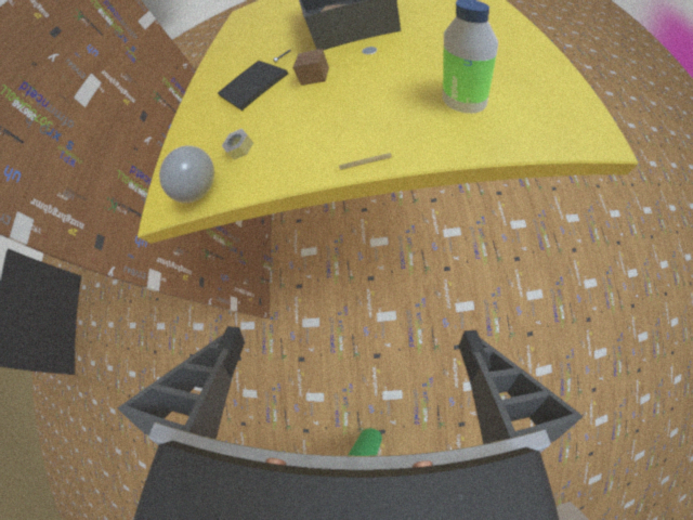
The camera sees the point at (360, 35) at a depth of 32.2 cm.
As far as I can tell, the tile near (251, 83) is 33.7 cm from the camera.
Straight-line distance, the block near (311, 67) to the bin near (349, 21): 11.5 cm.
